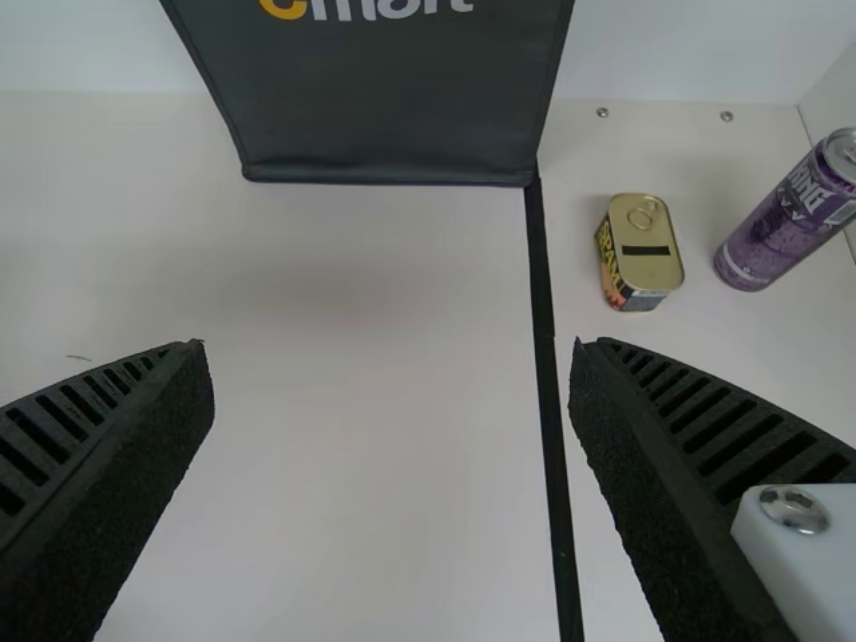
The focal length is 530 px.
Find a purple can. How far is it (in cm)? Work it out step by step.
Pixel: (809, 207)
Opposite edges: (775, 189), (826, 240)
Span in the image = sqrt((826 - 775)^2 + (240 - 189)^2) = 72 px
Actual span ≈ 5.5 cm
Distance from the camera = focal length * actual span / span in the image = 530 * 5.5 / 72 = 40.5 cm
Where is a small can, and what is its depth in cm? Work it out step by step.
Pixel: (637, 246)
Opposite edges: (628, 194), (648, 309)
Span in the image = sqrt((648 - 628)^2 + (309 - 194)^2) = 117 px
Actual span ≈ 10.9 cm
Distance from the camera = focal length * actual span / span in the image = 530 * 10.9 / 117 = 49.4 cm
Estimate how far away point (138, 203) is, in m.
0.525
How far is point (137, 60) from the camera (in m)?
0.558
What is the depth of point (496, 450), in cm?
42.7
